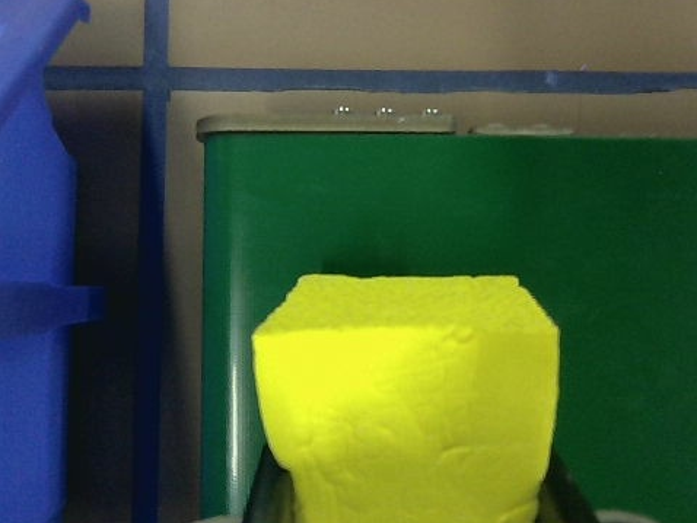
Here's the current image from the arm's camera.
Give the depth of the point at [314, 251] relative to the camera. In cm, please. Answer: 21.1
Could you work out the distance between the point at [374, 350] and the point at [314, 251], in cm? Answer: 8.5
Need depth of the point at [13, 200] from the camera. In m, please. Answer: 0.207
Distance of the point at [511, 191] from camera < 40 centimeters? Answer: Yes.
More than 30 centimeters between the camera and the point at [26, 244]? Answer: No.
